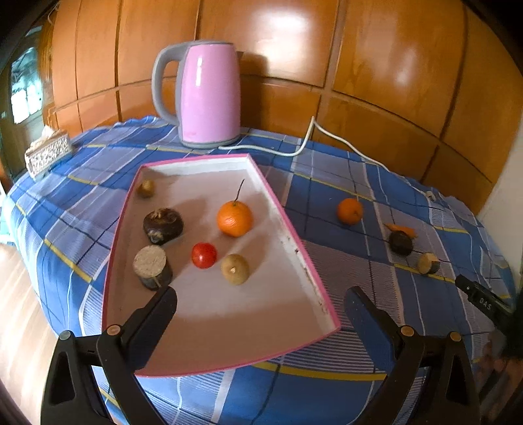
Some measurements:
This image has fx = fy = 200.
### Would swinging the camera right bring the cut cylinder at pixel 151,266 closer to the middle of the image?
no

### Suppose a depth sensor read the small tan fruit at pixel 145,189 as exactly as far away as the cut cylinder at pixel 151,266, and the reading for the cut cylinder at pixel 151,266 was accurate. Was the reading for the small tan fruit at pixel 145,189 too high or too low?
too low

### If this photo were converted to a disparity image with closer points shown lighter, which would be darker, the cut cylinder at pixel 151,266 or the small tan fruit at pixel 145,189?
the small tan fruit

